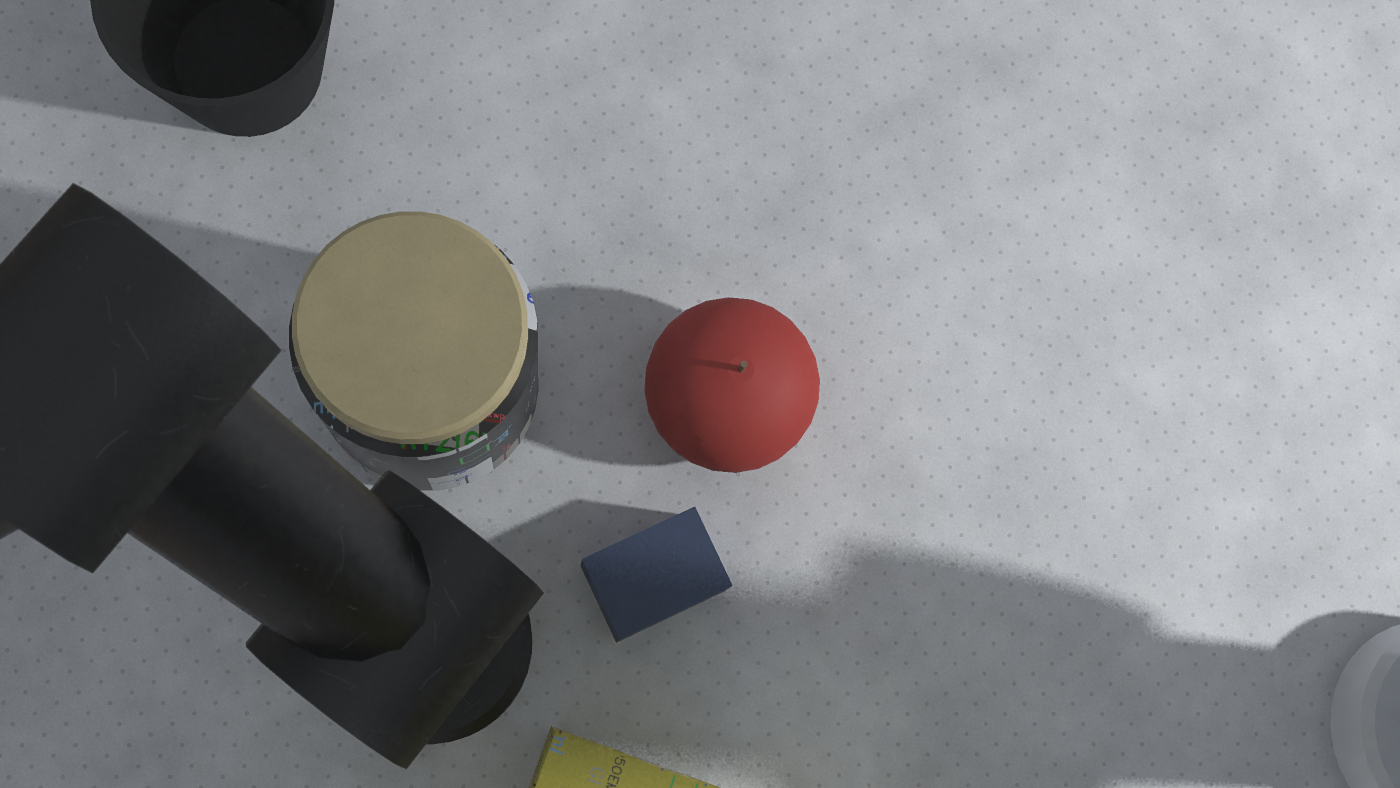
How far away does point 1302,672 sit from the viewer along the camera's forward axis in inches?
28.76

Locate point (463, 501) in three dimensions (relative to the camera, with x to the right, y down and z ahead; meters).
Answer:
(-0.096, 0.043, 0.713)

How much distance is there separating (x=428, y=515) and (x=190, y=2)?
1.093ft

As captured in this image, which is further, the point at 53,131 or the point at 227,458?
the point at 53,131

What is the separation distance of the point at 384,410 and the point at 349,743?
165mm

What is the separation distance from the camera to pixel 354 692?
0.482 metres

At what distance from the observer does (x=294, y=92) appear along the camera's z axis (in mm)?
686

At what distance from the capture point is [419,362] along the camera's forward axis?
1.972 feet

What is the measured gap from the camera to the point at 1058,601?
0.727m

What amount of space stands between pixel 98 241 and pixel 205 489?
0.213 ft

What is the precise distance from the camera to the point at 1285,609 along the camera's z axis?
2.411 feet

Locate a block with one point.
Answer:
(655,574)

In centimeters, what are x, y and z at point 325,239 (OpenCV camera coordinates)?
(-15.4, -6.4, 72.7)

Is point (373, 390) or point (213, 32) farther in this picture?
point (213, 32)

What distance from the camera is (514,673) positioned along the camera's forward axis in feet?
2.191

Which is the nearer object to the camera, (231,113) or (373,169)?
(231,113)

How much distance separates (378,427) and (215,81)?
0.216 meters

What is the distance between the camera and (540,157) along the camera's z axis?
74.1 centimetres
